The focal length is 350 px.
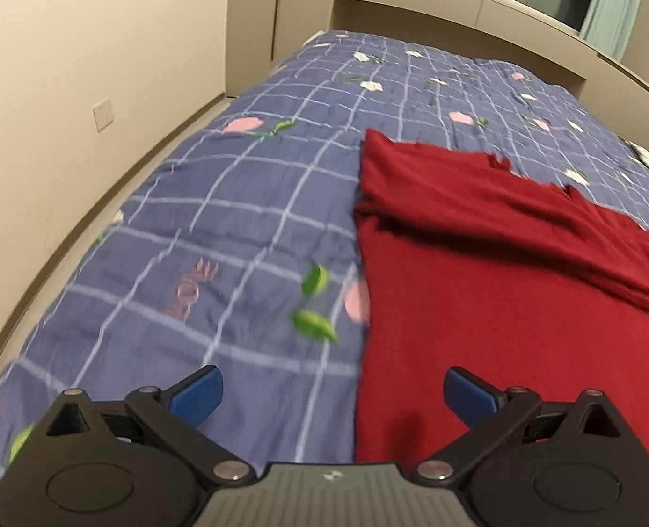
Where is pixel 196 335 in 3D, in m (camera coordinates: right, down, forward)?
(-0.075, 0.041, 0.191)

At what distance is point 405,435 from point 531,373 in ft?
0.31

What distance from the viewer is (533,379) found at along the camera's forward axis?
180mm

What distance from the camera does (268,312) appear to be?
211 mm

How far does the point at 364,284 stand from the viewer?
0.23m

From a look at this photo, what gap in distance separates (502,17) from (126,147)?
5.668 ft

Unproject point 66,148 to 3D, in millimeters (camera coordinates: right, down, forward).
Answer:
(-782, -363, 797)

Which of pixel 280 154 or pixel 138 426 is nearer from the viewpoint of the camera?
pixel 138 426

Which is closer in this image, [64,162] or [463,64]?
[64,162]

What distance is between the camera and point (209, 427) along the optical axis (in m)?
0.15

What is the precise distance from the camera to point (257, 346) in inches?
7.65

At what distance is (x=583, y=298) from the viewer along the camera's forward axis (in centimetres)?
24.0

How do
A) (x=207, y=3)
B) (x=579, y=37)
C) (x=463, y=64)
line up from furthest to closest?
(x=579, y=37) > (x=207, y=3) > (x=463, y=64)

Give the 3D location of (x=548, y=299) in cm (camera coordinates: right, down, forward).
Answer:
(17.7, 2.6, 23.2)

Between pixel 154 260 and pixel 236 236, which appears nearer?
pixel 154 260

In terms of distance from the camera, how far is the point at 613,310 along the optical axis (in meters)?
0.24

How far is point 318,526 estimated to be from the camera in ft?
0.14

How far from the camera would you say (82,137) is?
0.85 meters

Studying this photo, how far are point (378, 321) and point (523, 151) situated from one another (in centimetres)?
45.0

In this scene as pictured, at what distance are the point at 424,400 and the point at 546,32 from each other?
186.2 cm

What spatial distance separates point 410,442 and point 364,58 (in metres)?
0.79

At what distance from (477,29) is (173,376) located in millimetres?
1813

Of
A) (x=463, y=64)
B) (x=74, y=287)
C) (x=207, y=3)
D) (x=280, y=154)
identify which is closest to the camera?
(x=74, y=287)
